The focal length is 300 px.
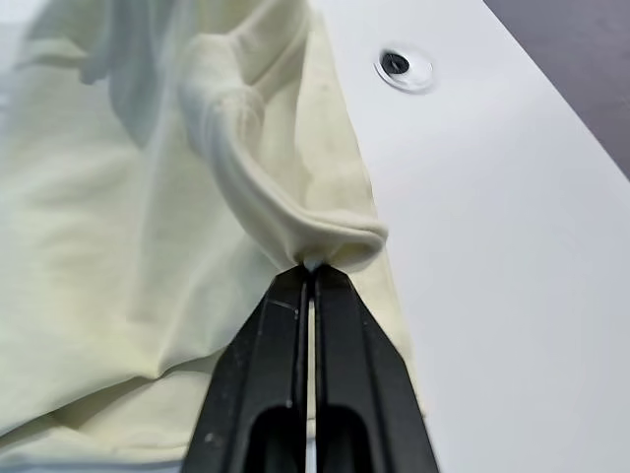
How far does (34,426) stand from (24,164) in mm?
137

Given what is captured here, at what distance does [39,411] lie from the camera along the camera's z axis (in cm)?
12.5

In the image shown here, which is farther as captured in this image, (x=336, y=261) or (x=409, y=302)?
(x=409, y=302)

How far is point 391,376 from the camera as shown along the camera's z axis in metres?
0.06

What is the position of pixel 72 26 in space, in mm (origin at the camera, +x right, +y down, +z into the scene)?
(-160, -149, 193)

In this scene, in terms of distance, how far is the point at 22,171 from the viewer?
16.3 cm

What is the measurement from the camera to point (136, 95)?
0.615 ft

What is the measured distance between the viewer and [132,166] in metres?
0.18

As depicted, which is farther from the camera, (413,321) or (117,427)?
(413,321)

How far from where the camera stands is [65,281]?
14.7cm

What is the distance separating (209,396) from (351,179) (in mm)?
158

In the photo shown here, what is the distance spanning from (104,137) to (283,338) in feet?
0.63

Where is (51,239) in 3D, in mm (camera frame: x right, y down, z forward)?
(-135, -7, 153)

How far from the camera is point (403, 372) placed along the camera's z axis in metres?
0.06

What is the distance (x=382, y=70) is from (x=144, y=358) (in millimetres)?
269

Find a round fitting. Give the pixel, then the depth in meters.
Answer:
(404, 68), 0.258 meters

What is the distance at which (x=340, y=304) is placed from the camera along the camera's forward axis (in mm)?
72

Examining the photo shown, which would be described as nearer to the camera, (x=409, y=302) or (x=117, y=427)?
(x=117, y=427)
